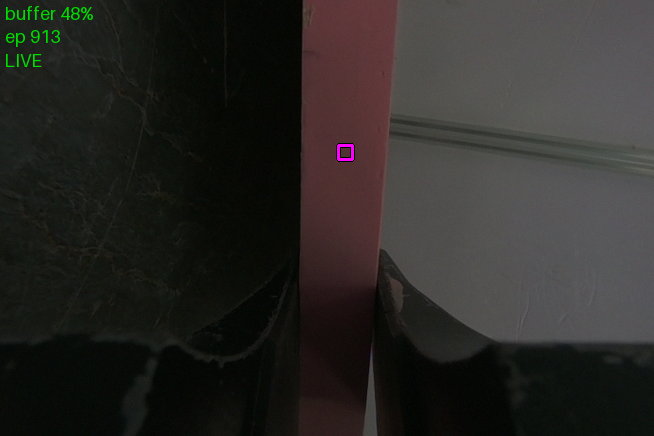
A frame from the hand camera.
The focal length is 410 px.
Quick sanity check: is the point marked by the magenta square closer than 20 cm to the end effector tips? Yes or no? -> yes
